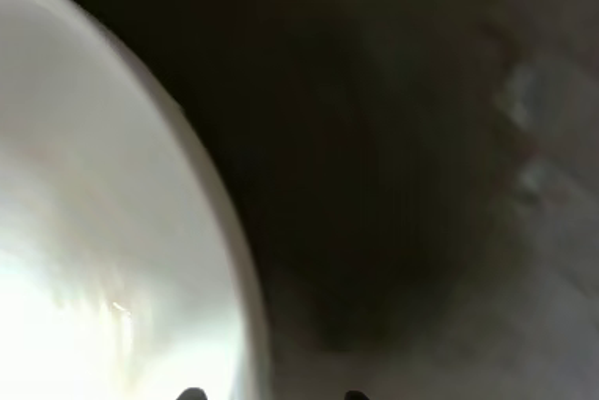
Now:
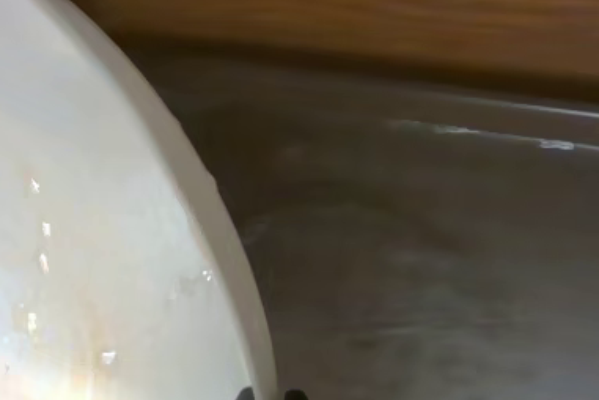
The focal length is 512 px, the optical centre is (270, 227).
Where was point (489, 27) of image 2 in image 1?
out of view
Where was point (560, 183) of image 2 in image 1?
out of view
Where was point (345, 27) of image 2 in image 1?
out of view
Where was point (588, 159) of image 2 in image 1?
out of view
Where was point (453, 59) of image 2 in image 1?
out of view
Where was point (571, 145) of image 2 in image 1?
out of view
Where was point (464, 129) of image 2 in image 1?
out of view
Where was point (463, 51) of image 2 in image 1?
out of view
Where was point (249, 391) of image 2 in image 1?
on the gripper
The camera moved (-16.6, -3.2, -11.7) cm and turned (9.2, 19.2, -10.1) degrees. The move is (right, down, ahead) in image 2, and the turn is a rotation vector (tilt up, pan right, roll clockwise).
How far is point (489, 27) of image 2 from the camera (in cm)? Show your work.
In image 1: out of view, so can't triangulate
Depth ≈ 22.1 cm
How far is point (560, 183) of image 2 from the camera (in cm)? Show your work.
In image 1: out of view, so can't triangulate
Depth ≈ 21.9 cm
